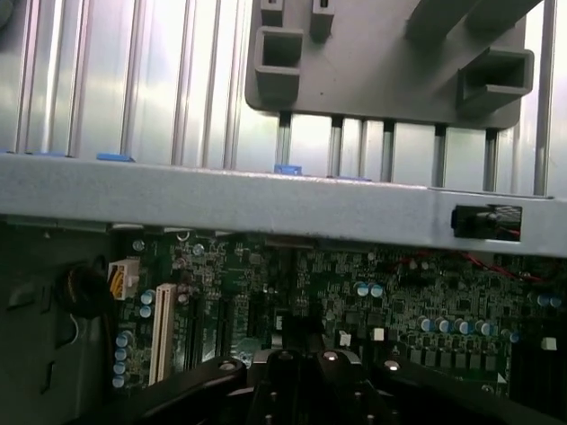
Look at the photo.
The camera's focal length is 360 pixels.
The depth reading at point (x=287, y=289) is 24.4 cm.
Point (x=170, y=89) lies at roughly 26.8 cm from the camera.
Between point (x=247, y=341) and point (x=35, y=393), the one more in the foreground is point (x=35, y=393).
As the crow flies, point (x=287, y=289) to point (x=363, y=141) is 12.5 cm.
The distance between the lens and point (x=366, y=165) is 26.9 cm.
